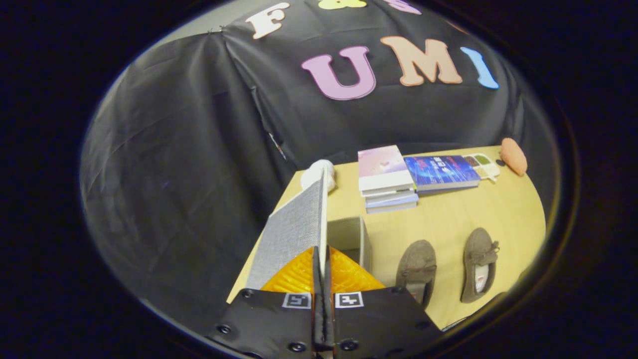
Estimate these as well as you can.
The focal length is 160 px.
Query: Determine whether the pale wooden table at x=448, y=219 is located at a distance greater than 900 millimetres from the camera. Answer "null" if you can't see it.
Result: no
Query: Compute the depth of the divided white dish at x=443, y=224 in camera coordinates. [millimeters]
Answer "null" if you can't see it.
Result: null
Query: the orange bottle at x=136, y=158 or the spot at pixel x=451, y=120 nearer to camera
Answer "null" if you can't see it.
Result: null
